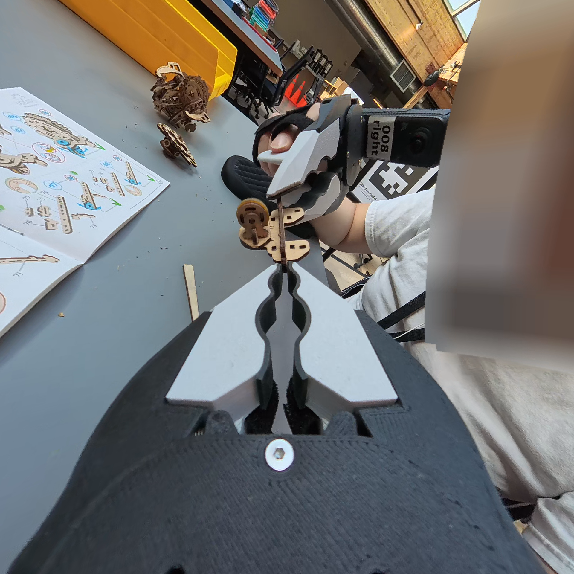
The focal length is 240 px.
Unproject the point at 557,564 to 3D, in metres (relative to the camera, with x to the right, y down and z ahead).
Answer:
(0.211, 0.217, 0.188)

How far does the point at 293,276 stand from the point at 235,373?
6.1cm

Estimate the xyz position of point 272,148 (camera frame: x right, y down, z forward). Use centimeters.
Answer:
(-1.2, -11.7, 20.3)

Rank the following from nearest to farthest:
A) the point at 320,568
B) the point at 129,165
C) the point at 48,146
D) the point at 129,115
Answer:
the point at 320,568 → the point at 48,146 → the point at 129,165 → the point at 129,115

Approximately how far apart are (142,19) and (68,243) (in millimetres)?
450

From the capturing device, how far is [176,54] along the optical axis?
406 millimetres

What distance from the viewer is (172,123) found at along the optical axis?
37.0cm

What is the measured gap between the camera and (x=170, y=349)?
3.13 inches

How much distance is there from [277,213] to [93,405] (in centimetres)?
15.7

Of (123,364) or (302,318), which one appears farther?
(123,364)

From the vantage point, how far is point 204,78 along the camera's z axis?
427 mm

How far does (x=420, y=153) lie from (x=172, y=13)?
0.447m

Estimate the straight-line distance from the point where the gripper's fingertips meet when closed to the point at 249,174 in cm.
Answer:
29.9

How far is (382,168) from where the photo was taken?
842mm

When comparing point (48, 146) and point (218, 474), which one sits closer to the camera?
point (218, 474)

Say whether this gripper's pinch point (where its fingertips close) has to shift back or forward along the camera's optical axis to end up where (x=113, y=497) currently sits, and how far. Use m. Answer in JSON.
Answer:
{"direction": "back", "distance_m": 0.108}

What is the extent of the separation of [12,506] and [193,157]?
35.6 cm

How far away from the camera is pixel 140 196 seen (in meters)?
0.236

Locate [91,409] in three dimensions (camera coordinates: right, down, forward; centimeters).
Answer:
(-10.4, 6.5, 12.7)

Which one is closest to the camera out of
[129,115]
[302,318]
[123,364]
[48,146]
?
[302,318]

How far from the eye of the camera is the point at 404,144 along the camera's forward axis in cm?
23.1

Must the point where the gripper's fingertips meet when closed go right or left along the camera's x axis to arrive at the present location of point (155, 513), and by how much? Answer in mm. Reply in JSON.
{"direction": "left", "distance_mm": 23}

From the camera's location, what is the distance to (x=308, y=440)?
5.2 centimetres

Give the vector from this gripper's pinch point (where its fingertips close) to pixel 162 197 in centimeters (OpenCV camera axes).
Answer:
(-13.3, -8.2, 10.6)

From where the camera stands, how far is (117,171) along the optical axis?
9.35 inches

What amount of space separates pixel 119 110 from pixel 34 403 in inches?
13.65

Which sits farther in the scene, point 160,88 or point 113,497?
point 160,88
